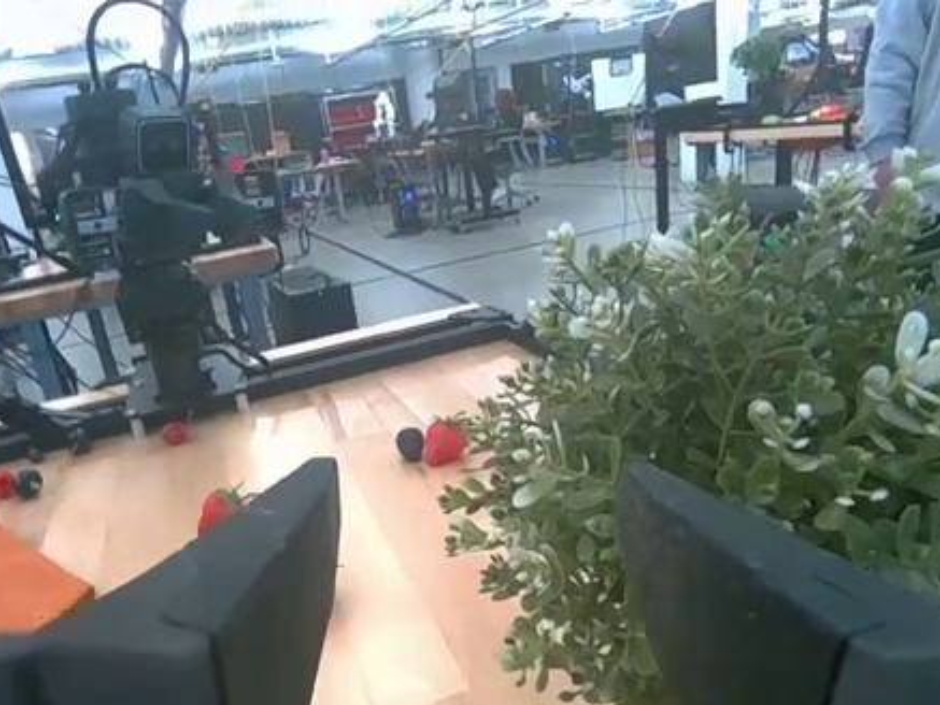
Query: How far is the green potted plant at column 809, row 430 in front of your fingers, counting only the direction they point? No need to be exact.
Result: 0.05 metres.
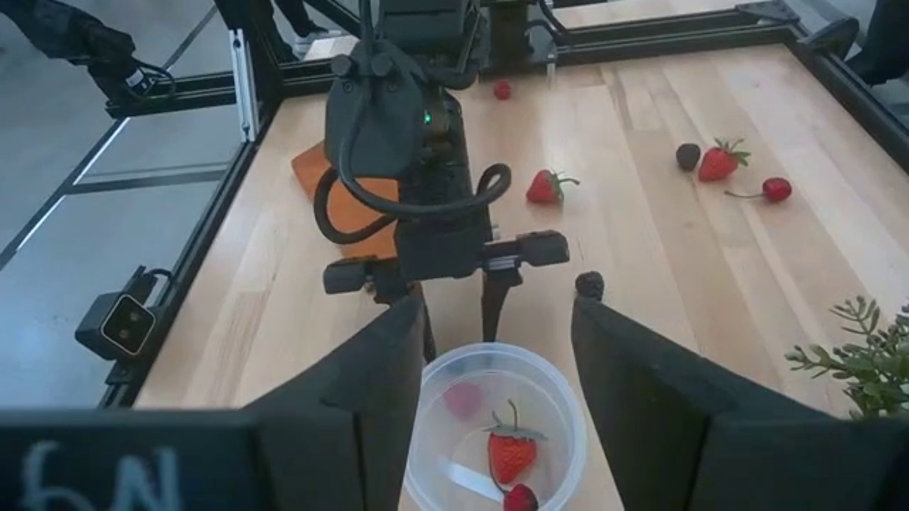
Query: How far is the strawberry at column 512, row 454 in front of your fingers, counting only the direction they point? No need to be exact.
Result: 0.14 metres.
